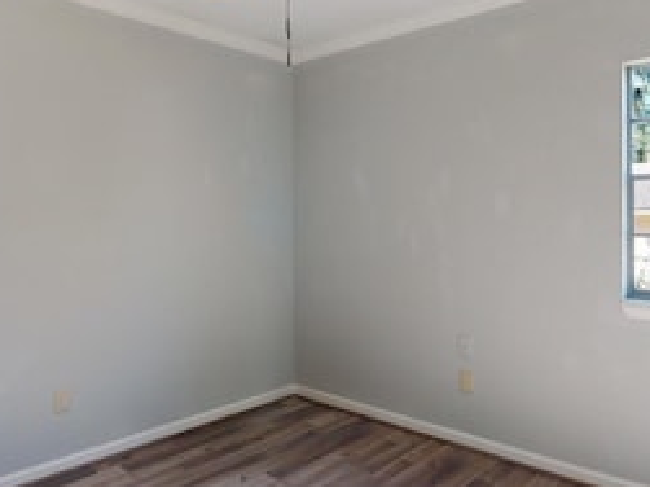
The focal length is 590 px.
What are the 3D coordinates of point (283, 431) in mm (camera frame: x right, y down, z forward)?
(-276, 1080, 3579)

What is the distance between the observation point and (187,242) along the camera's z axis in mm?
3496

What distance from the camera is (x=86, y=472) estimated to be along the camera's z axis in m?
2.94

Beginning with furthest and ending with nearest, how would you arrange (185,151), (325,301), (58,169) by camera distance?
(325,301) > (185,151) > (58,169)

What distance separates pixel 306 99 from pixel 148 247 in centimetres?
154

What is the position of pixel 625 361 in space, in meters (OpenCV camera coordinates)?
(1.34, 0.52, 2.92)

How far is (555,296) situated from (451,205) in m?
0.71

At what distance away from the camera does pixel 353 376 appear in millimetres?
3944

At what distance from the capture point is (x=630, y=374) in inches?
115

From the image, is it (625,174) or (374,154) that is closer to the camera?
(625,174)

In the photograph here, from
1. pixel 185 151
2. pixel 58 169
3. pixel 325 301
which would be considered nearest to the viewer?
pixel 58 169

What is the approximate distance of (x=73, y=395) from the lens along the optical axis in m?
2.97

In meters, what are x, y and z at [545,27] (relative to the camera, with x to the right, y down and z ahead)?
(1.07, -1.09, 3.00)

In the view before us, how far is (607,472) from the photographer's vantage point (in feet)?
9.90

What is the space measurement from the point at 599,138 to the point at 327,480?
208cm

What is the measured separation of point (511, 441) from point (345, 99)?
2193mm

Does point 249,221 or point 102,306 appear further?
point 249,221

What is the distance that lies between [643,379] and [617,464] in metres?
0.43

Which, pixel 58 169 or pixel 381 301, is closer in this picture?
pixel 58 169

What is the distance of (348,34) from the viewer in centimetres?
370

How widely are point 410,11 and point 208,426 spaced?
8.83 feet

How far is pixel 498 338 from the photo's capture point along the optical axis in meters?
3.30

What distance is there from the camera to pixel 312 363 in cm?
417
